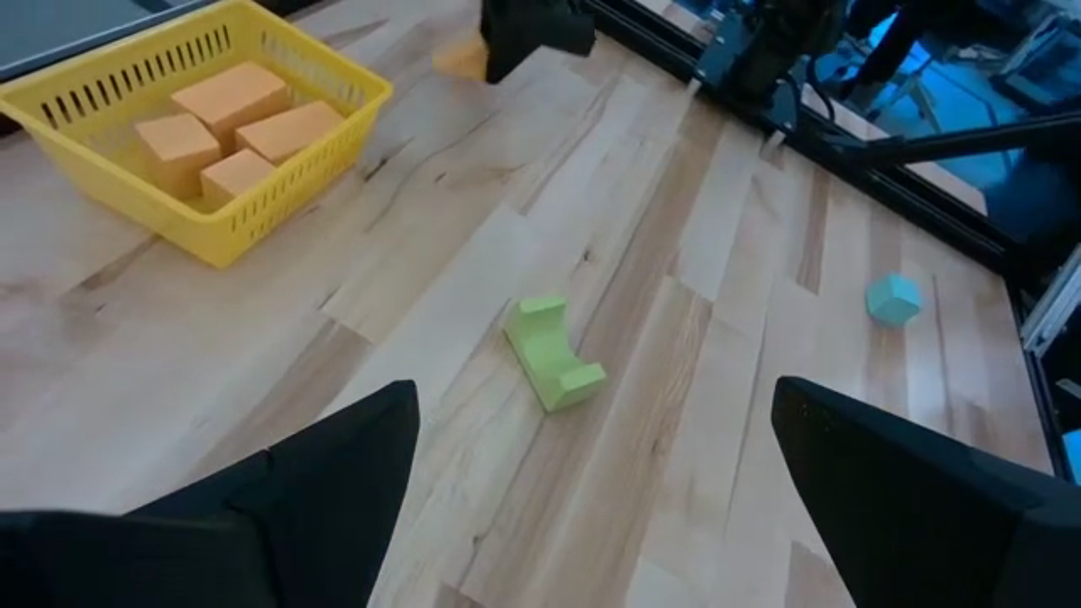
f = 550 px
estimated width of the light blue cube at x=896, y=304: 0.044 meters
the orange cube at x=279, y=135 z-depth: 0.317 meters
